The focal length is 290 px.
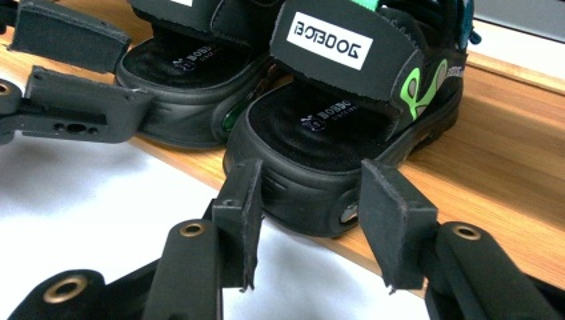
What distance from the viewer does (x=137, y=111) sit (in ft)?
0.383

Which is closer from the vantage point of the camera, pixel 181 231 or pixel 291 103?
pixel 181 231

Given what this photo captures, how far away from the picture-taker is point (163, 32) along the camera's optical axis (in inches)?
6.18

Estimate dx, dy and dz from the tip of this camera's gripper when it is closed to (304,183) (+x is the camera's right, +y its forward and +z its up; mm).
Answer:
(-2, -24, -1)

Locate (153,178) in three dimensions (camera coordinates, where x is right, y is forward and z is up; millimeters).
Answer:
(-66, 148, -9)

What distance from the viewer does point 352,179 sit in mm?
90

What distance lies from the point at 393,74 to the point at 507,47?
0.276 m

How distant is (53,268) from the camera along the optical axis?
117 mm

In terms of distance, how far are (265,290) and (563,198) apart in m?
0.167

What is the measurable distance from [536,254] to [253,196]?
5.55 inches

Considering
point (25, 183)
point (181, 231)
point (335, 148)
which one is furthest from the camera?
point (25, 183)

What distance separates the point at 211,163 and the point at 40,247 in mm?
79

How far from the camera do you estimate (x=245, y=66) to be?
148 mm

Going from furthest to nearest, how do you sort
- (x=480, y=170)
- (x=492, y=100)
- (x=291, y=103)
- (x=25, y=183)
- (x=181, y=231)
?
1. (x=492, y=100)
2. (x=480, y=170)
3. (x=25, y=183)
4. (x=291, y=103)
5. (x=181, y=231)

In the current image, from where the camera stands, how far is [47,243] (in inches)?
4.83

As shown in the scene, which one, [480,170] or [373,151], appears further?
[480,170]

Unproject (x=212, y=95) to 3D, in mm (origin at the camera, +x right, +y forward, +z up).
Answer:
(-32, 132, 29)

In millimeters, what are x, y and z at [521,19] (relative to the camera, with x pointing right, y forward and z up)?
(1196, 1437, 701)

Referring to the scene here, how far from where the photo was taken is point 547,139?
0.614 ft

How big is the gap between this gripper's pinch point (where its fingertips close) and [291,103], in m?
0.031

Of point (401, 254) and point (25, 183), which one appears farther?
point (25, 183)

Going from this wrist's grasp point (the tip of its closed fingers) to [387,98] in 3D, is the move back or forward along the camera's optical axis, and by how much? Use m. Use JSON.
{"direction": "back", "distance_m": 0.019}

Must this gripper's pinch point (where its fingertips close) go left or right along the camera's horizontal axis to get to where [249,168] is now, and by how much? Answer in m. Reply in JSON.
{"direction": "left", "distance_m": 0.018}

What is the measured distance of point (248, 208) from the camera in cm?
6.9

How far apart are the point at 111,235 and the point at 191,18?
0.322 feet

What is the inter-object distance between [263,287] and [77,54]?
0.136 meters

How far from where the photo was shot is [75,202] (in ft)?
0.447
